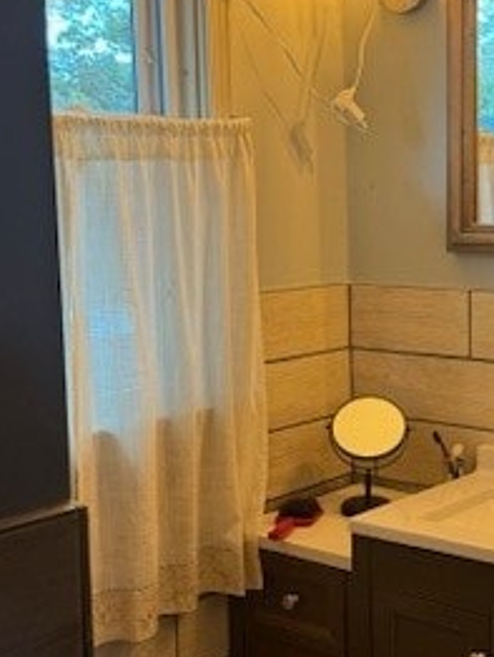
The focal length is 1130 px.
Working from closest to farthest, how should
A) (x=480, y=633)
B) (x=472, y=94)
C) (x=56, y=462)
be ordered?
(x=56, y=462) → (x=480, y=633) → (x=472, y=94)

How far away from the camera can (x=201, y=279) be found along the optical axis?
233 cm

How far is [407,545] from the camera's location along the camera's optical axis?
2.12 metres

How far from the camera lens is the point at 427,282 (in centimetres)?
260

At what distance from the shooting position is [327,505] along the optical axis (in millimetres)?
2638

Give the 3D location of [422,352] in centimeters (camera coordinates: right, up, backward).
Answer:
(41, -6, -261)

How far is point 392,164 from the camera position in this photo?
8.66ft

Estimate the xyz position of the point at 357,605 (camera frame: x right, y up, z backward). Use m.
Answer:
(0.22, -0.55, -2.22)

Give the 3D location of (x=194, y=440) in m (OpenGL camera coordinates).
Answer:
(-0.10, -0.23, -2.31)

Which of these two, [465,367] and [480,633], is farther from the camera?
[465,367]

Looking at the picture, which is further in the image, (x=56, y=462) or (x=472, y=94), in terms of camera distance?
(x=472, y=94)

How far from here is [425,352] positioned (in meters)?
2.61

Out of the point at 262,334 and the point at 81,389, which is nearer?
the point at 81,389

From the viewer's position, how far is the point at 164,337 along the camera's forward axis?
89.5 inches

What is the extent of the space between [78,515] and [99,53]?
167 cm

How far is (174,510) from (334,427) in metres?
0.49

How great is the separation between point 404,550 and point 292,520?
0.42 meters

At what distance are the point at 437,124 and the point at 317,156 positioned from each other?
304mm

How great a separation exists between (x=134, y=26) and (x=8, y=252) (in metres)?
1.73

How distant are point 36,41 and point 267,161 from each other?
181cm

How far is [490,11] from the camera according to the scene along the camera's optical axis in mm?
2419

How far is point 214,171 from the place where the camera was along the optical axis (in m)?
2.34

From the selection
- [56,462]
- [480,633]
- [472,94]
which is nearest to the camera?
[56,462]
